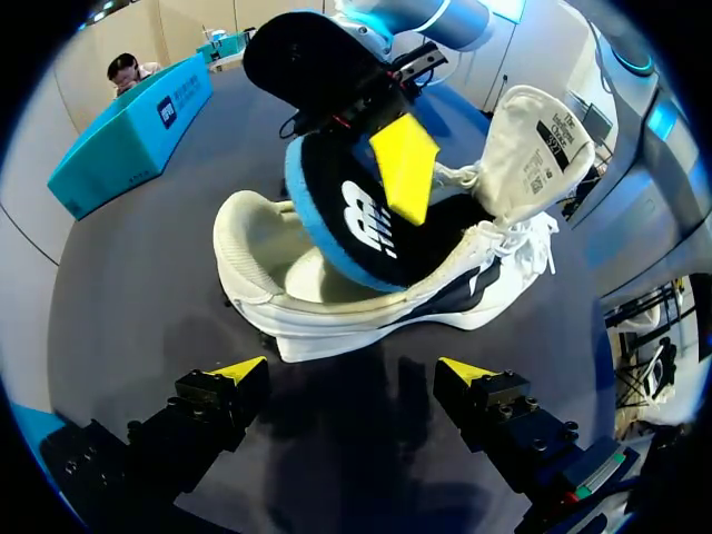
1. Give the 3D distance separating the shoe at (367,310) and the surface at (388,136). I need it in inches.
Roughly 3.0 in in a straight line.
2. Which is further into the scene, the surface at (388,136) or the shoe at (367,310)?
That's the shoe at (367,310).
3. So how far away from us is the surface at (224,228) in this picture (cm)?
Approximately 7.7 cm.
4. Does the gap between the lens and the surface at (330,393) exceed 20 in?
no
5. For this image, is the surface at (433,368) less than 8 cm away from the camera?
no
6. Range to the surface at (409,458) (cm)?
Approximately 13.9 cm.
